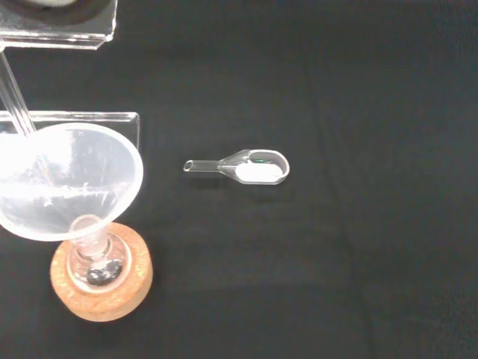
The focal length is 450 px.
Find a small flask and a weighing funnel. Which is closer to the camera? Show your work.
Small flask: pixel (93, 259), depth ≈ 36.6 cm
Weighing funnel: pixel (246, 165), depth ≈ 48.3 cm
Compare the depths: 36.6 < 48.3
Closer to the camera: small flask
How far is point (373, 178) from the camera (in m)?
0.490
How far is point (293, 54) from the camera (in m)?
0.586
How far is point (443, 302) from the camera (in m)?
0.427
